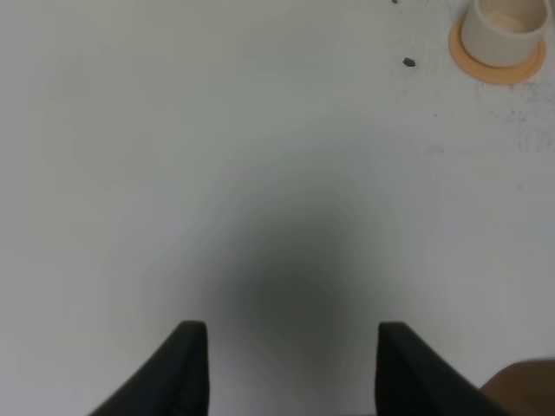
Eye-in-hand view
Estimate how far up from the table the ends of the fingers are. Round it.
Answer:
0.17 m
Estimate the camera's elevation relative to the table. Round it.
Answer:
0.29 m
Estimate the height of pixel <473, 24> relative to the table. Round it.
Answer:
0.03 m
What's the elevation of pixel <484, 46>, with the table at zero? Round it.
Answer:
0.02 m
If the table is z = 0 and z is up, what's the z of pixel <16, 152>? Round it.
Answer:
0.00 m
